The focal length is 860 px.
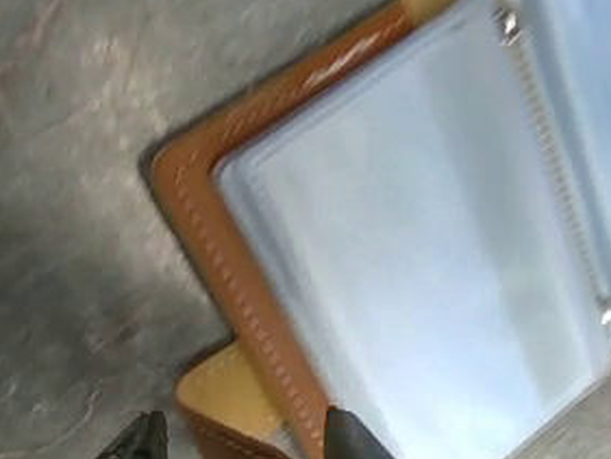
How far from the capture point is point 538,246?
184mm

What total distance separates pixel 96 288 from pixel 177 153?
28 millimetres

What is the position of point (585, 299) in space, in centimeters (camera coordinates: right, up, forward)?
(6.2, -1.6, 19.3)

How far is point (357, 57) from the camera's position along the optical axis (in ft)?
0.524

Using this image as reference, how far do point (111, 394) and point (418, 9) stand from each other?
0.300 feet

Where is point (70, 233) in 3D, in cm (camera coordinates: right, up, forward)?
(-4.1, -0.1, 14.6)

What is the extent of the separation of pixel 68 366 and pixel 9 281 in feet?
0.063

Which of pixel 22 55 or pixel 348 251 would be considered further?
pixel 348 251

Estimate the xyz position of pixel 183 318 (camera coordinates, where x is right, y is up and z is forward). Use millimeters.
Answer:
(-23, -17, 159)

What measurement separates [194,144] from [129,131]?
0.037ft

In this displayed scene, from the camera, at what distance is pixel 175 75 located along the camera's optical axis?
0.489 feet

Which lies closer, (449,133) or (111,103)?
(111,103)

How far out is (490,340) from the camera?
183mm

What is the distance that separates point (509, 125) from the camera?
0.174 meters

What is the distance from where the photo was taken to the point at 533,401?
0.631 feet

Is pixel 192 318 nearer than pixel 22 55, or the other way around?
pixel 22 55

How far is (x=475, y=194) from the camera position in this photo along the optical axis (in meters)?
0.173

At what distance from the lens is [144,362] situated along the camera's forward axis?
0.514ft

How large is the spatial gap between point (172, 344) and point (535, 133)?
0.276 feet

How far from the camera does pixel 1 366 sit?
5.67 inches

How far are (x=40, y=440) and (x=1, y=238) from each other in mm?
38
